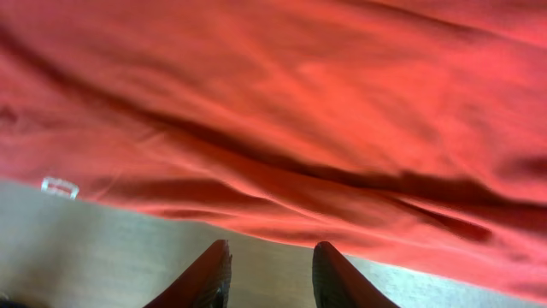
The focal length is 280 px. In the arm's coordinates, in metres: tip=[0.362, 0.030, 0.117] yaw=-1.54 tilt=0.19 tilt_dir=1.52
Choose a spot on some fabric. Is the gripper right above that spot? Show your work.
Fabric: at (302, 122)
Spot straight below the gripper: (303, 134)
Offset right in the image ≈ -0.001 m
Offset up in the image ≈ 0.009 m
Image right, in the arm's axes = (cos(yaw), sin(yaw)) = (cos(-1.54), sin(-1.54)) = (0.031, -1.000)
Image up, in the arm's axes = (-sin(yaw), cos(yaw)) = (1.000, 0.031)
Move = offset right × image right + offset up × image up = -0.001 × (0.031, -1.000) + 0.009 × (1.000, 0.031) = (0.009, 0.001) m
New position = tip + move = (0.362, 0.030) + (0.009, 0.001) = (0.371, 0.031) m
Distance to move = √(0.009² + 0.001²) = 0.009 m
Lined up (within 0.02 m)? 0.009 < 0.02, so yes
